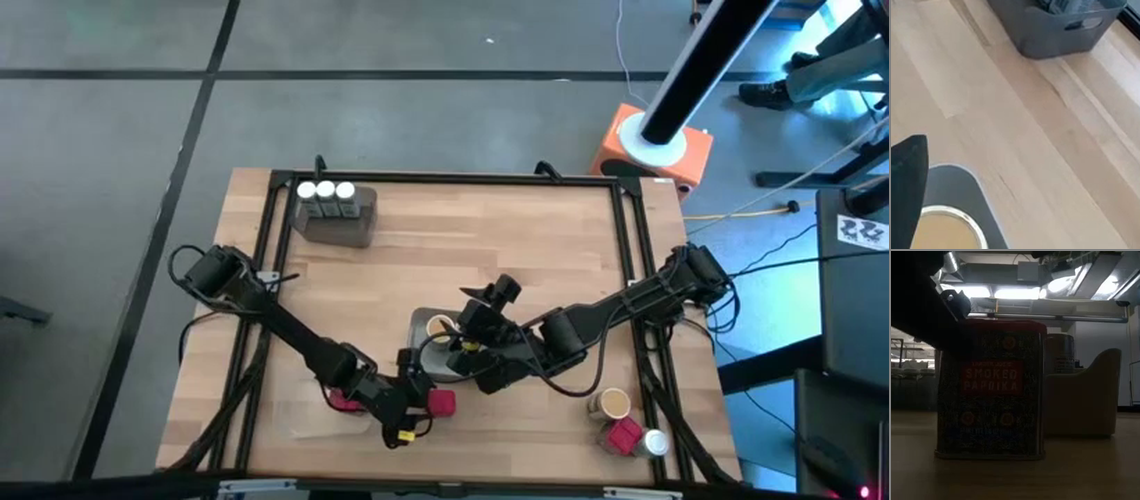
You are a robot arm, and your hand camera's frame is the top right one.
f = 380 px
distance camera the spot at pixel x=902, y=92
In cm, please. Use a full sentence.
The scene depth at the spot at pixel x=902, y=92 is 42.0cm.
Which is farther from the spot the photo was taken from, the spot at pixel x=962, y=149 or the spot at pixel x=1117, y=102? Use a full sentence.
As for the spot at pixel x=962, y=149 and the spot at pixel x=1117, y=102, the farther away is the spot at pixel x=1117, y=102.
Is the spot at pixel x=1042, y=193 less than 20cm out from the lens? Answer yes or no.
No
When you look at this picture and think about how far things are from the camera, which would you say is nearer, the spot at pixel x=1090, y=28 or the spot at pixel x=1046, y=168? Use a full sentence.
Between the spot at pixel x=1090, y=28 and the spot at pixel x=1046, y=168, the one more in the foreground is the spot at pixel x=1046, y=168.
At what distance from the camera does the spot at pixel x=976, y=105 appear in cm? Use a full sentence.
The spot at pixel x=976, y=105 is at a depth of 43.7cm.
